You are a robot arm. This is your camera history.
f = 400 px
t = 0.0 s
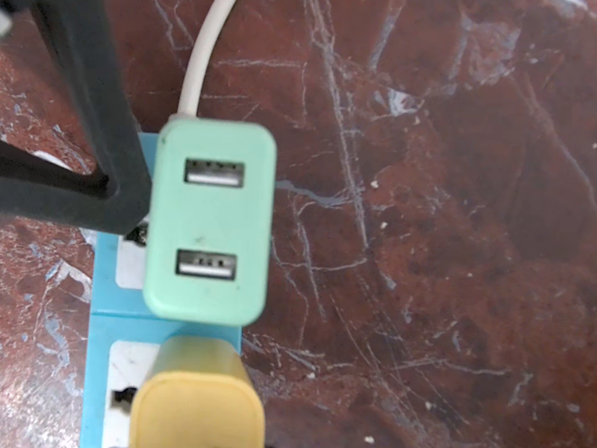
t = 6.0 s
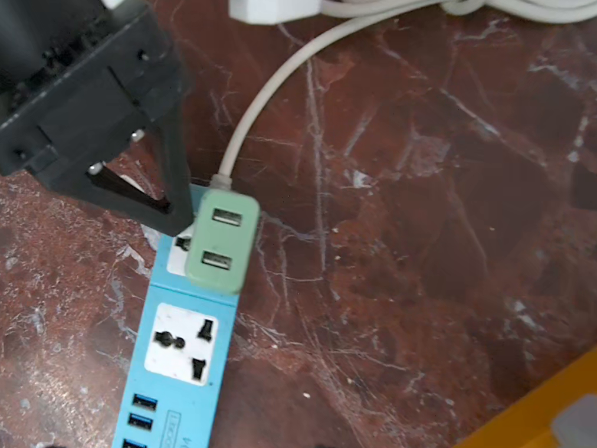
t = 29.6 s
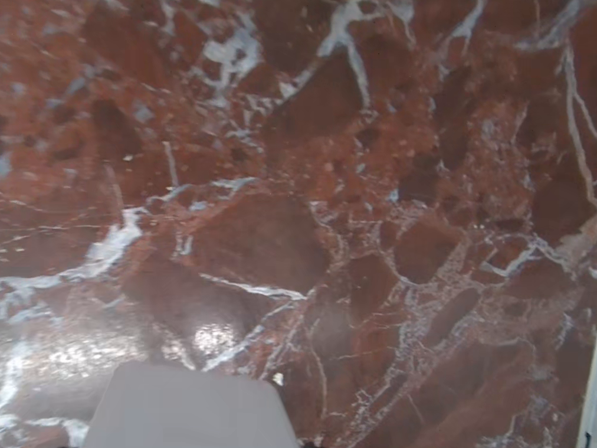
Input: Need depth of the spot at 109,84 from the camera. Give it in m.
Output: 0.162m
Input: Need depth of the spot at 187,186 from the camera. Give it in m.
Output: 0.184m
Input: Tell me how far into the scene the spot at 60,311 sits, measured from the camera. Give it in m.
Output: 0.172m
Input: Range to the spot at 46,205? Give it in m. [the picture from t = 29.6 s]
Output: 0.161m
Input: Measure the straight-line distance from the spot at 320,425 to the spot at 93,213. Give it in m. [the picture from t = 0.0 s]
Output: 0.114m
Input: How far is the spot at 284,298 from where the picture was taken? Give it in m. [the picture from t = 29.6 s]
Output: 0.216m
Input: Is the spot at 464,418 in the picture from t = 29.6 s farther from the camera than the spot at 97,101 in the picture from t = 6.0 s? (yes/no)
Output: yes
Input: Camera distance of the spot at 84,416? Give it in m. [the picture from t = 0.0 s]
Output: 0.109m
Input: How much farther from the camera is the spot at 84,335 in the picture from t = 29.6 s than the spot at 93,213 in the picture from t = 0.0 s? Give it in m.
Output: 0.082m
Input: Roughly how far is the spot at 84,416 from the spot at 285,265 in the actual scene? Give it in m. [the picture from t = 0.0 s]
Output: 0.088m
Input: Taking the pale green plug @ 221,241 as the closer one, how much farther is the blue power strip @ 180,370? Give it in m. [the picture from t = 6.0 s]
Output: 0.031m
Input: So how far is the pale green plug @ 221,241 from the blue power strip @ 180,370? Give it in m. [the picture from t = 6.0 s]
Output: 0.077m
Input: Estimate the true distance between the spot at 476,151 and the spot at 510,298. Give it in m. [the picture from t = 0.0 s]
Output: 0.055m
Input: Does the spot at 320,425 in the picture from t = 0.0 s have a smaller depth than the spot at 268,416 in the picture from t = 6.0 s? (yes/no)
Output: yes
